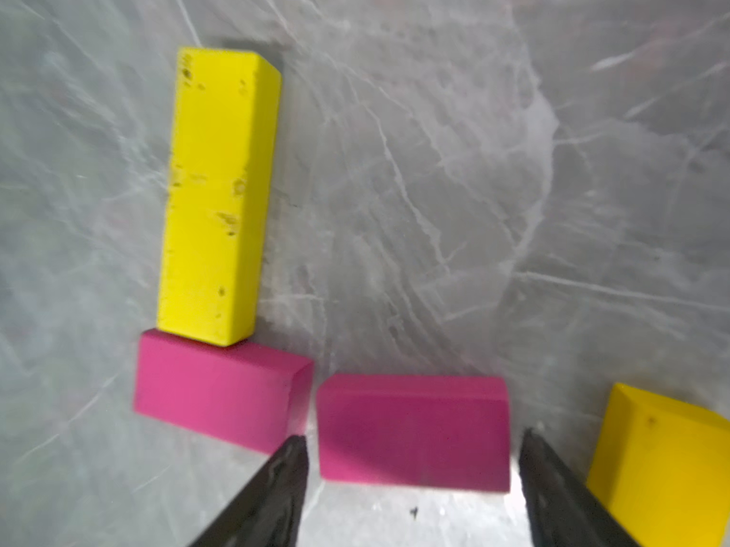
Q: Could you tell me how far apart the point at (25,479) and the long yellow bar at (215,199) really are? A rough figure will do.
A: 0.16 m
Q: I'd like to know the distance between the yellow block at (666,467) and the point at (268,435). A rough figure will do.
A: 0.12 m
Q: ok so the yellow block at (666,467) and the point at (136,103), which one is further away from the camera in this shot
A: The point at (136,103)
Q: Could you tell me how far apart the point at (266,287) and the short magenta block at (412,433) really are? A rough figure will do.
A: 0.07 m
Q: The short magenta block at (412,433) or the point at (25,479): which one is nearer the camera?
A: The short magenta block at (412,433)
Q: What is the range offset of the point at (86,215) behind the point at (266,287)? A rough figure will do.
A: 0.02 m
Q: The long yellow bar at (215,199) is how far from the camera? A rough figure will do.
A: 0.11 m
